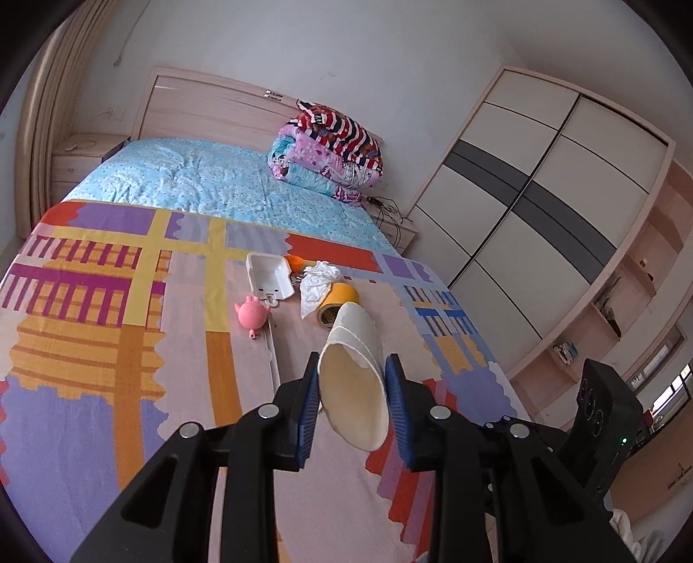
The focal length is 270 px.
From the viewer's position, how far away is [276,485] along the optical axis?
0.527 feet

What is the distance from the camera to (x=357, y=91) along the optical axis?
4.877 feet

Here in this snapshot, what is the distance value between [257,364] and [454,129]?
98.61 inches

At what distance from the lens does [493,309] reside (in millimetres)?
1725

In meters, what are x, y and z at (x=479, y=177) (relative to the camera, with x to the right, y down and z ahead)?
(1.022, -0.962, 1.832)

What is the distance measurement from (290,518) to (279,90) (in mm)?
1968

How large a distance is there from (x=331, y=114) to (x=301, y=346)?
145.5cm

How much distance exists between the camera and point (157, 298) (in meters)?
0.216

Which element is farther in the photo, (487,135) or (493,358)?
(487,135)

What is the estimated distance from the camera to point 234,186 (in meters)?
1.051

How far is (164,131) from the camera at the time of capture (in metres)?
1.152

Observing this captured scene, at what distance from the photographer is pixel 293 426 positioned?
7.0 cm

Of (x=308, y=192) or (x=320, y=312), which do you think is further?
(x=308, y=192)

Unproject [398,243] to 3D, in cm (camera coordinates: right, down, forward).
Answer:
(36.2, -42.9, 212.2)

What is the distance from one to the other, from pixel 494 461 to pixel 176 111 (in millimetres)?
2001

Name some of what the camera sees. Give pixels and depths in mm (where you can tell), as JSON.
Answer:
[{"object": "white tray", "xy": [268, 277], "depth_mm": 321}, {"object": "cardboard tube", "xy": [354, 373]}, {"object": "wardrobe", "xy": [541, 208], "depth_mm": 1444}, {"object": "pink pig toy", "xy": [251, 314], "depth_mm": 248}]

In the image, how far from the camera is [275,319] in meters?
0.286

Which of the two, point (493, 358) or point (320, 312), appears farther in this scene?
point (493, 358)
